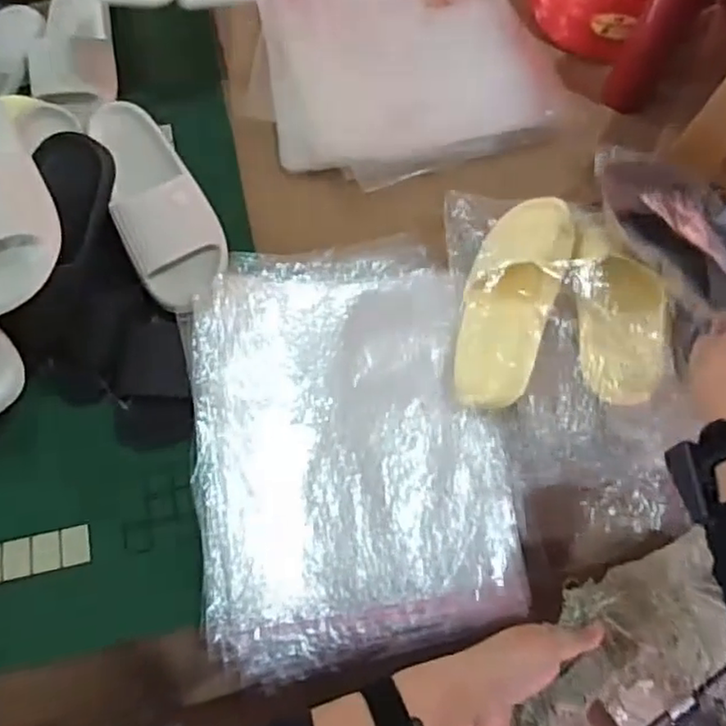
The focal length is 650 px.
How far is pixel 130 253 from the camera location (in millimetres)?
703

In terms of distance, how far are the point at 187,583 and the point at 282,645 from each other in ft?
0.397

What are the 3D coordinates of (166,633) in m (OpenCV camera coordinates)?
(-0.199, 0.275, 0.672)

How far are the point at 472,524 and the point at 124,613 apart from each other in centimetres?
37.0

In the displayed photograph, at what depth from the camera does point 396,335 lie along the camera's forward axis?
0.757 metres

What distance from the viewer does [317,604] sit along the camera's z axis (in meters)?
0.666

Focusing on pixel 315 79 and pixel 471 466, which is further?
pixel 315 79

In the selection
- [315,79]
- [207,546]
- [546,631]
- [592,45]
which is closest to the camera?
[546,631]

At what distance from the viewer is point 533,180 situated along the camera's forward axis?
33.61 inches

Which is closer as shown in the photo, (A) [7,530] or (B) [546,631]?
(B) [546,631]

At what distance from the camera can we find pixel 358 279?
0.779 metres

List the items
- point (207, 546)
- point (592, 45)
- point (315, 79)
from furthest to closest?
1. point (592, 45)
2. point (315, 79)
3. point (207, 546)

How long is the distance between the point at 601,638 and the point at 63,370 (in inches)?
22.66

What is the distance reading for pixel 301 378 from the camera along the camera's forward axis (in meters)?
0.730

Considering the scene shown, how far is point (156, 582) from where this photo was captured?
2.258 ft

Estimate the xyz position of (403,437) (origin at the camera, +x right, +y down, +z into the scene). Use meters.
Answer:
(0.045, 0.083, 0.720)

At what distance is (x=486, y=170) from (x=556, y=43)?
0.842ft

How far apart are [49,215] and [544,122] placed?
0.605 metres

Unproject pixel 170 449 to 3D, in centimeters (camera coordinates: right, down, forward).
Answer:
(-21.4, 9.6, 72.3)

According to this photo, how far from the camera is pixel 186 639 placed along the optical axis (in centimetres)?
66.1

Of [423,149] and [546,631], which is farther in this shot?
[423,149]

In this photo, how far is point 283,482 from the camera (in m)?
0.692

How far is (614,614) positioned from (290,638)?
1.057ft
